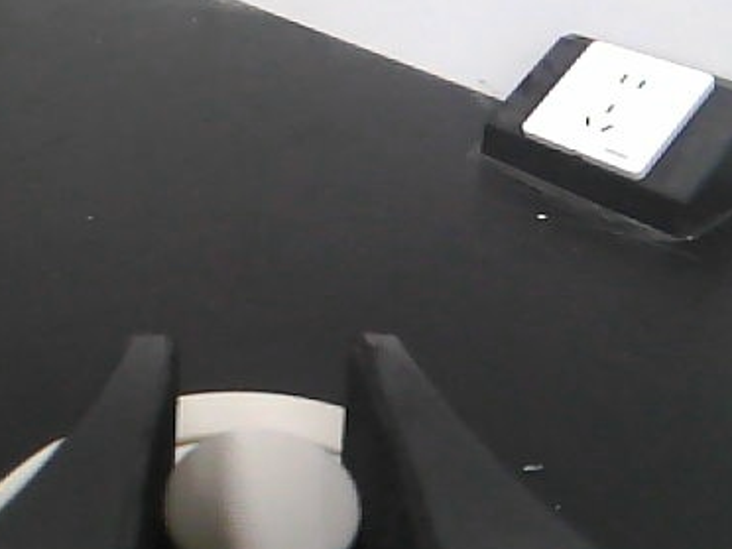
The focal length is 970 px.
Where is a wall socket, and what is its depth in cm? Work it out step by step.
Position in the image: (622, 103)
Opposite edges: (557, 80), (679, 130)
Size in pixels = √((679 - 557)² + (130 - 80)²) = 132 px
Physical size ≈ 9.0 cm
Distance from the camera = focal length · physical size / size in pixels = 970 · 9.0 / 132 = 66.1 cm
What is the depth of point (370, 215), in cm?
59.9
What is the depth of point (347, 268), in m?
0.544
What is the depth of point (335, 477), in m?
0.108
